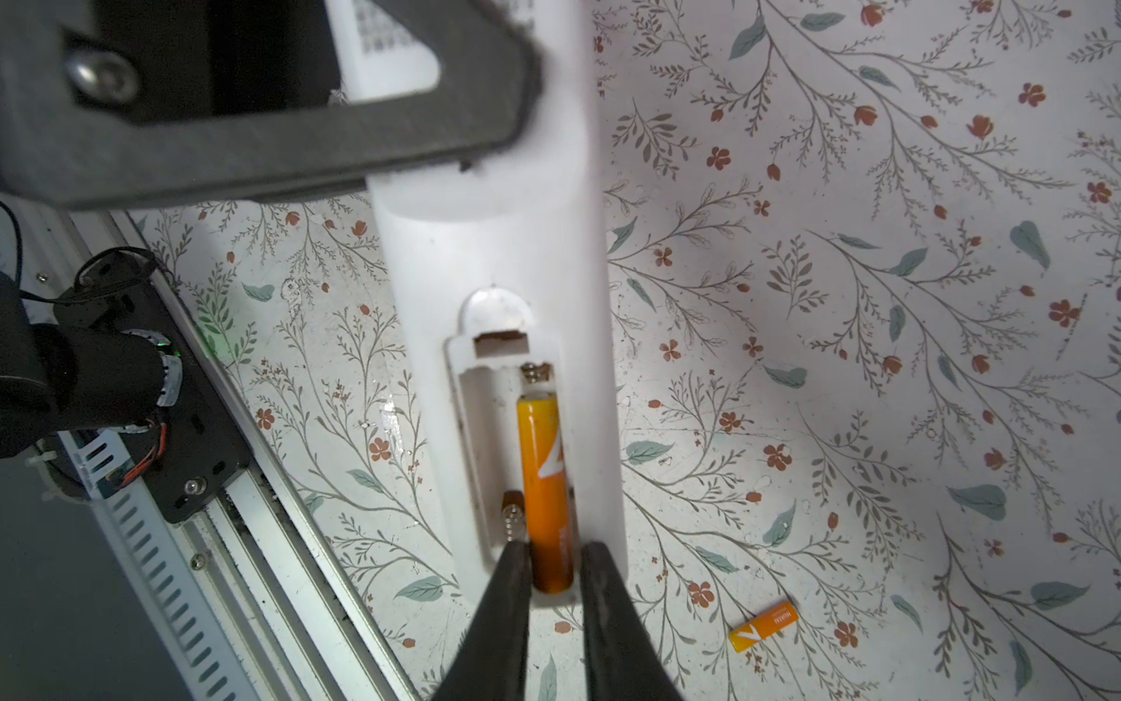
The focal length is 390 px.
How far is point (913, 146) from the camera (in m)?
0.273
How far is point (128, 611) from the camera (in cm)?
28.2
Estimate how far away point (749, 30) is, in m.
0.294
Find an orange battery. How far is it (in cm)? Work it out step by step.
Position in the image: (780, 617)
Edges: (731, 644), (795, 608)
Apparent span = sqrt((795 - 731)^2 + (644 - 608)^2) = 73 px
True span ≈ 4.4 cm
Distance from the camera = focal length * true span / apparent span = 390 * 4.4 / 73 = 23.5 cm
